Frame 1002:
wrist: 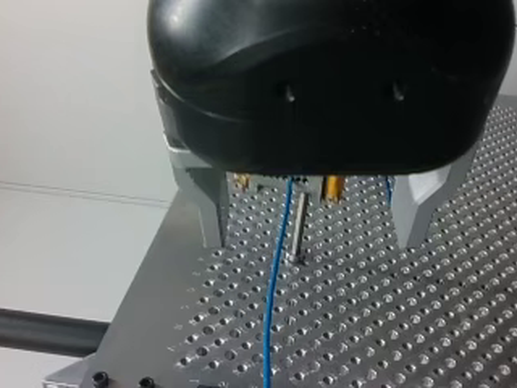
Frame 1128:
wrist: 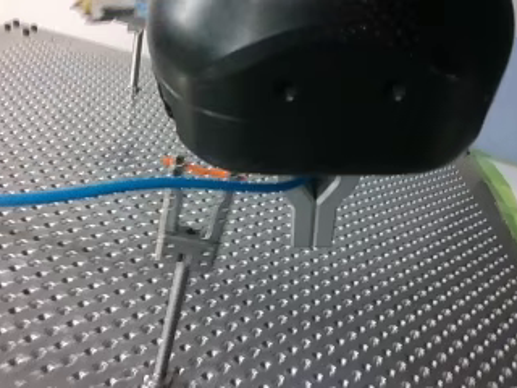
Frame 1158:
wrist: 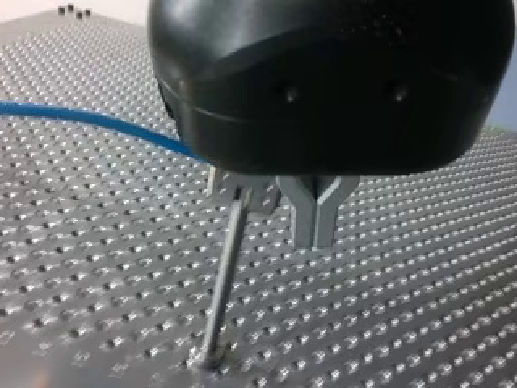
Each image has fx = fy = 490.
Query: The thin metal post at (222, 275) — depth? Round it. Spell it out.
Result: Twenty-four centimetres.
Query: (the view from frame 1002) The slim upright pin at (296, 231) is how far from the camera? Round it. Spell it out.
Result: Forty-three centimetres.
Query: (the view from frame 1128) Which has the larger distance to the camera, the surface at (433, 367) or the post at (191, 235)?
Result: The surface at (433, 367).
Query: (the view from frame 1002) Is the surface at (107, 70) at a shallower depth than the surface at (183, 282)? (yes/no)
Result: No.
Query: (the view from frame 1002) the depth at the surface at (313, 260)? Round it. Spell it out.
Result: Forty-five centimetres.
